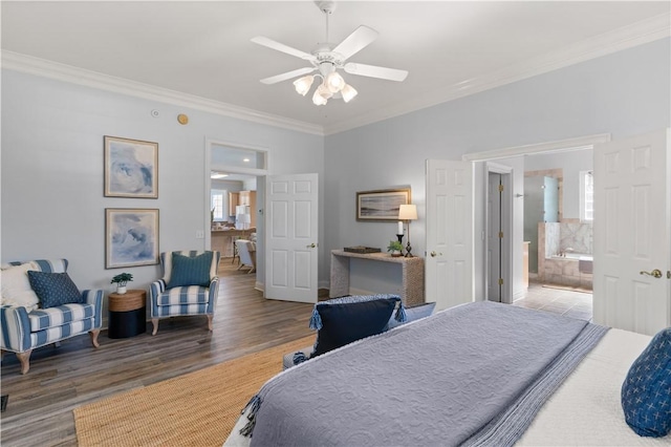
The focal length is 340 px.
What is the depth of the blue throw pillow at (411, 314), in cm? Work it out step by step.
Endpoints: (388, 322), (435, 306)
Actual span ≈ 32.3 cm
Span in the image = √((435 − 388)² + (322 − 306)²) = 50 px
Depth = focal length × actual span / span in the image = 340 × 32.3 / 50 = 219.6 cm
